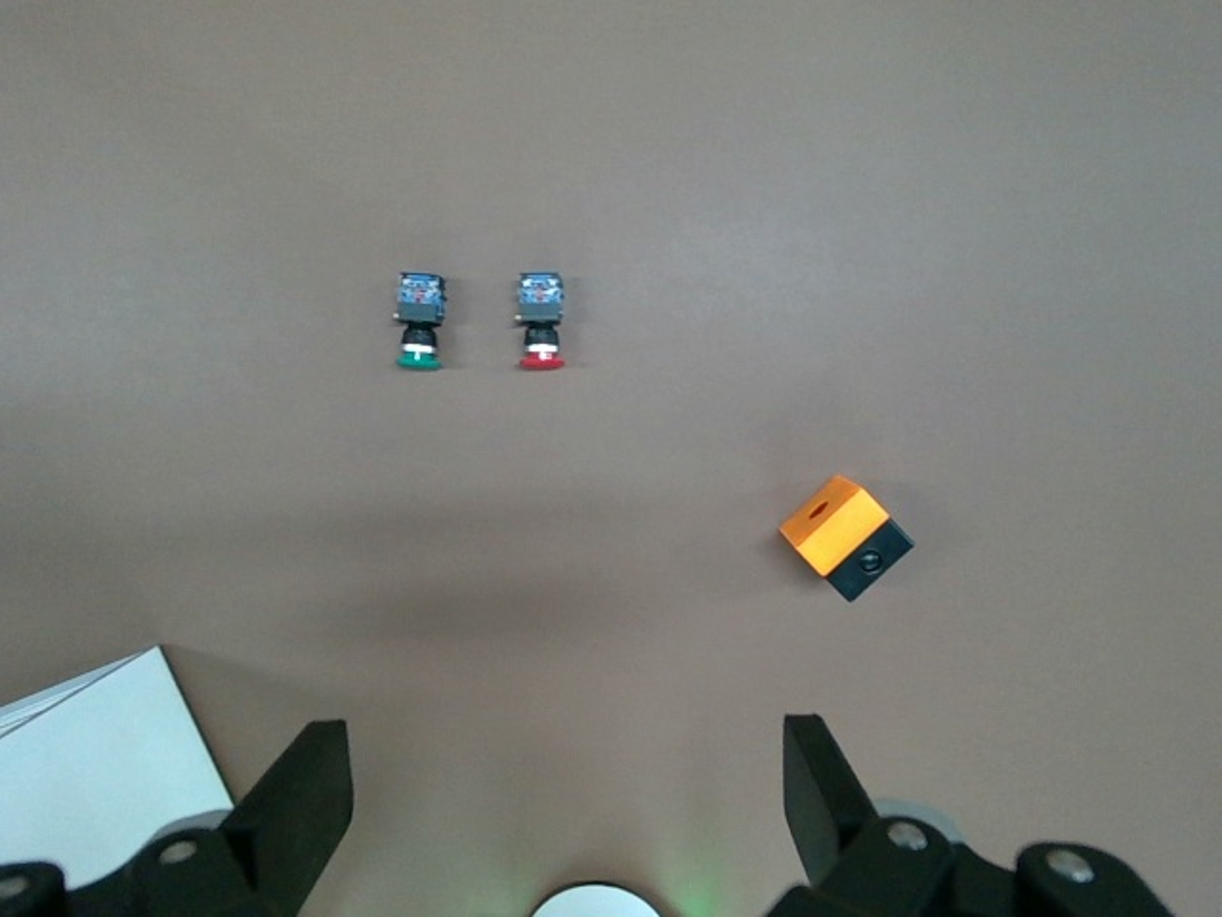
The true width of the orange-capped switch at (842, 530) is 0.086 m.
